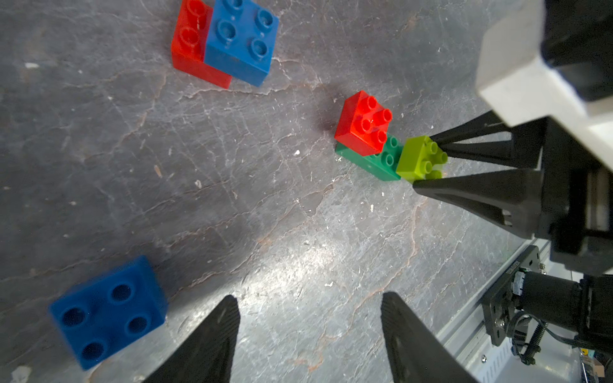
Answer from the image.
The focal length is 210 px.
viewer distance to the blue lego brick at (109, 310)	94 mm
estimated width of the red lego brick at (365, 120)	35 mm
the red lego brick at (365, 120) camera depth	147 mm
